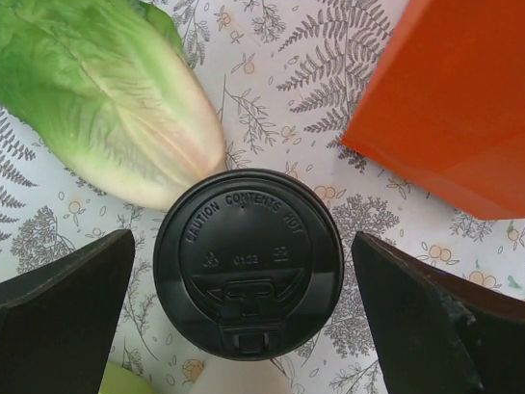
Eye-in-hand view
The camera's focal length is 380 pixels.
* **the black round lid range from camera:** 16.8 centimeters
* **the lidless white cup depth:** 18.8 centimeters
* **the black round lid breadth:** 8.5 centimeters
